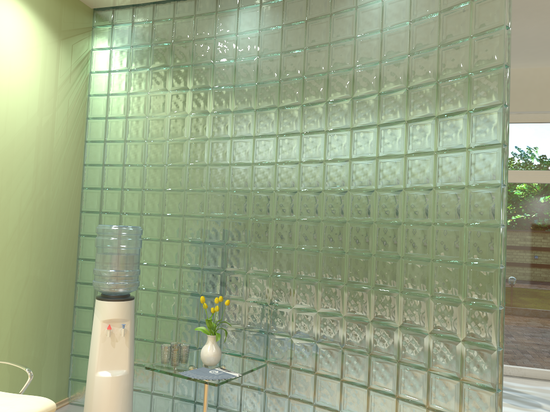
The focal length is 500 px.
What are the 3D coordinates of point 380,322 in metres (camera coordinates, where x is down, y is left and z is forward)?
(0.70, -0.63, 2.95)

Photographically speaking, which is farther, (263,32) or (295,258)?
(263,32)

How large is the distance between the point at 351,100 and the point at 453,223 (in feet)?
3.48

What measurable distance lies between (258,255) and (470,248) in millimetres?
1507

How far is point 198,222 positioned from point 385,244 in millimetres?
1515

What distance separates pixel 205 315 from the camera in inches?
147

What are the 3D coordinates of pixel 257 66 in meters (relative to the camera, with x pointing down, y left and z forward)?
(-1.03, 0.13, 3.65)

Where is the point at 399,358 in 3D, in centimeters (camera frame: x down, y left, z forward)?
(87, -71, 284)

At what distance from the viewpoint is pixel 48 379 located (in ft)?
12.8

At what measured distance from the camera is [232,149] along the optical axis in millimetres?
3710

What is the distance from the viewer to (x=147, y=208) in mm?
3990

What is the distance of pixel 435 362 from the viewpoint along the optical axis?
8.78 feet

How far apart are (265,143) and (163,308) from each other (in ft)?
5.00

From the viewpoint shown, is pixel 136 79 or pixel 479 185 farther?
pixel 136 79

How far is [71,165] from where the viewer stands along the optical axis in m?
4.07

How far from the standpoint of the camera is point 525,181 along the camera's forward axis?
18.7ft

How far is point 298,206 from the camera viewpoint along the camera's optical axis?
339 cm

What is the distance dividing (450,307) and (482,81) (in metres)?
1.19

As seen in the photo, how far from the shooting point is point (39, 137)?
3709 mm

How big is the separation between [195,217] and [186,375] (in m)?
1.24

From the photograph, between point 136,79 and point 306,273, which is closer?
point 306,273

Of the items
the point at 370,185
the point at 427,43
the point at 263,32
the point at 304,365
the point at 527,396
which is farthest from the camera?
the point at 527,396

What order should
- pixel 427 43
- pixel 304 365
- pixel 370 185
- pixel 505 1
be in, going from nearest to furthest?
1. pixel 505 1
2. pixel 427 43
3. pixel 370 185
4. pixel 304 365
